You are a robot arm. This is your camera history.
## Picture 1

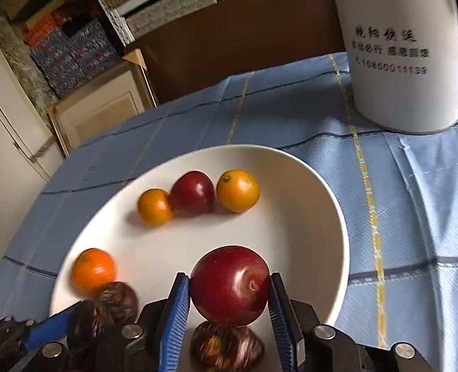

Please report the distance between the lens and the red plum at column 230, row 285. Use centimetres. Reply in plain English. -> About 11 centimeters from the camera.
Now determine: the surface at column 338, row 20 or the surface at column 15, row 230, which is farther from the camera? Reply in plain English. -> The surface at column 15, row 230 is further.
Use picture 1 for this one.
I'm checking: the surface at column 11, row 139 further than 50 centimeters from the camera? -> Yes.
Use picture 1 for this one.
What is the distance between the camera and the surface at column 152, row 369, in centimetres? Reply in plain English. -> 6 centimeters, roughly.
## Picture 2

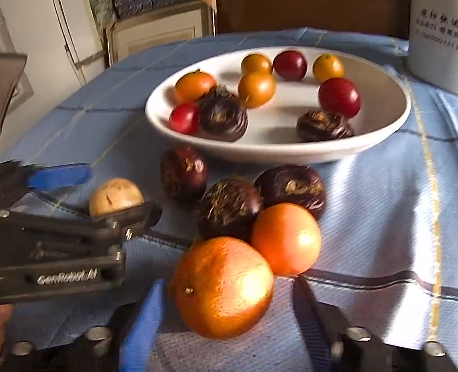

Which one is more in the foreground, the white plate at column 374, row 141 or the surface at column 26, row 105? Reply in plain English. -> Going with the white plate at column 374, row 141.
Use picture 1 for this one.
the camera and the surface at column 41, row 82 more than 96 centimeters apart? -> Yes.
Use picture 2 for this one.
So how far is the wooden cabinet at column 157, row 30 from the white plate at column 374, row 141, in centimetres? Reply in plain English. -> roughly 131 centimeters
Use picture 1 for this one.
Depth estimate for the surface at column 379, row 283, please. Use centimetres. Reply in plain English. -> Approximately 15 centimeters.
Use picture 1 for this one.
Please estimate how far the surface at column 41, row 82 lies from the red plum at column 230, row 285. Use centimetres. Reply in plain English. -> Around 166 centimeters, point to point.
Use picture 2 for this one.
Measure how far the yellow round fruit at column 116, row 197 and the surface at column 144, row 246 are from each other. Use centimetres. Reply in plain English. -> Roughly 4 centimeters.
